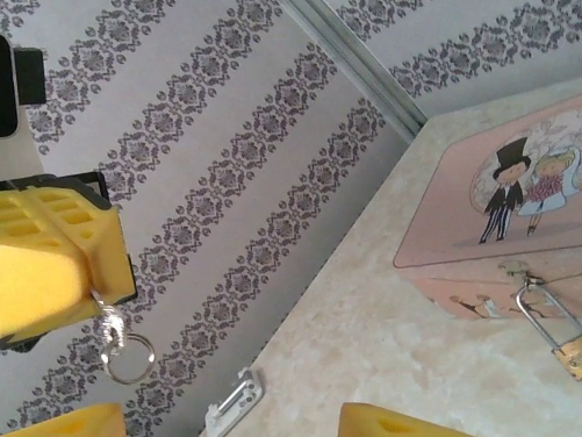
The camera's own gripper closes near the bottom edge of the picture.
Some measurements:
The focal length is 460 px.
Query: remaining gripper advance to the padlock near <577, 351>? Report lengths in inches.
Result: Around 7.5 in
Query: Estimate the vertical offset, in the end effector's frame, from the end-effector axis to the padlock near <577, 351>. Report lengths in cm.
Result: Down by 13.1 cm
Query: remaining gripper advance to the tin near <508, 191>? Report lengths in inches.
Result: Around 11.9 in
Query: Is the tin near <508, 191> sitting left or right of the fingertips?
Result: Right
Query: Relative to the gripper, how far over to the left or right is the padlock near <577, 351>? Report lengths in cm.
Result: Right by 25.0 cm
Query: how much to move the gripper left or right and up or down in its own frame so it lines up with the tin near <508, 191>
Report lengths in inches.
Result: Right by 9.4 in / down by 1.9 in
